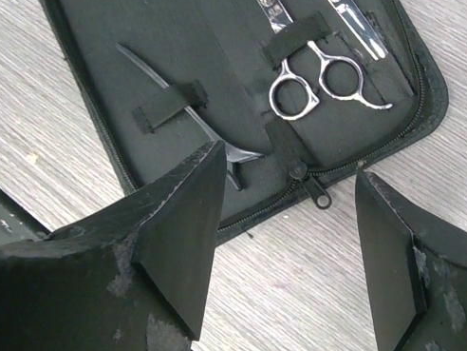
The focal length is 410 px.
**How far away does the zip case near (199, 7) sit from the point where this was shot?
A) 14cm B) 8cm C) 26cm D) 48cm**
C)

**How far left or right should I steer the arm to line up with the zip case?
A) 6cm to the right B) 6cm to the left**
B)

